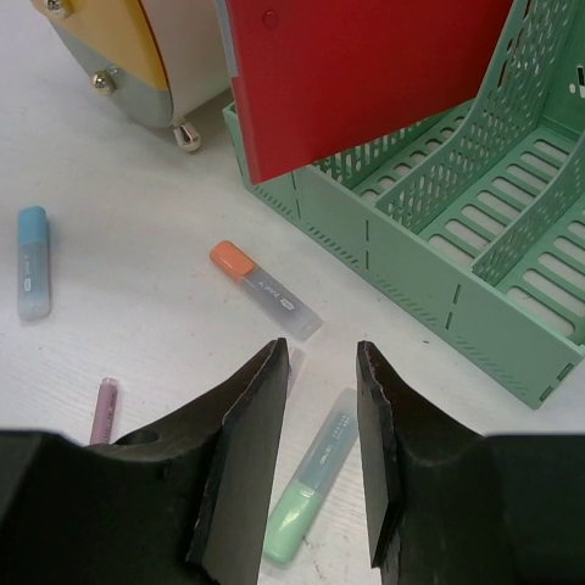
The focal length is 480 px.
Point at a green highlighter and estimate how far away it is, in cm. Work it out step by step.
Position in the image: (311, 482)
Opposite edges: (298, 467), (332, 486)
Apparent span = √((332 − 298)² + (486 − 467)²) = 39 px
Physical span ≈ 2.5 cm
Distance from the camera = focal length × physical span ÷ apparent span = 480 × 2.5 ÷ 39 = 30.8 cm
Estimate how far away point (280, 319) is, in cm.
38.0
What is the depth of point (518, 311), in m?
0.276
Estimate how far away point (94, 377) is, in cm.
36.4
